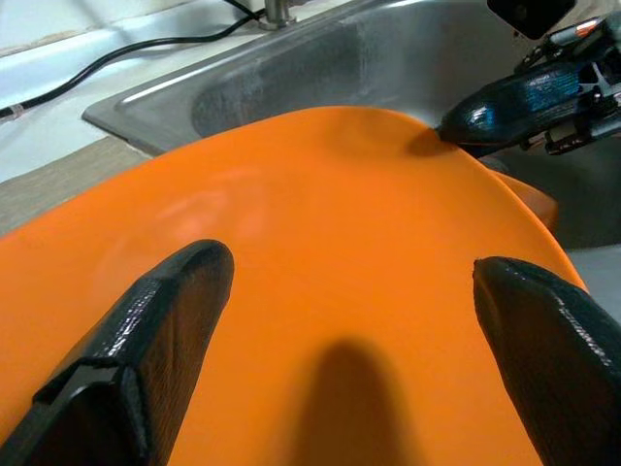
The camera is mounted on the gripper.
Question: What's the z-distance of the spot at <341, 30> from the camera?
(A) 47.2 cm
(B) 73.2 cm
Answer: A

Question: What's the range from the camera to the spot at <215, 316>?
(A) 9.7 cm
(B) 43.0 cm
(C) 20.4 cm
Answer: A

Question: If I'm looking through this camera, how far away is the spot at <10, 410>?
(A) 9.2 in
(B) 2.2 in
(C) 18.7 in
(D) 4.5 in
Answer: D

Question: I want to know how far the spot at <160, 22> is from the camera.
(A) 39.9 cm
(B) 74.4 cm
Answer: A

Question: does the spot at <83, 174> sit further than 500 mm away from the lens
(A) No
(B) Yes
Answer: A

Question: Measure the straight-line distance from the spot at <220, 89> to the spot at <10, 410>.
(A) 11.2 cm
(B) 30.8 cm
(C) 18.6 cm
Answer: B

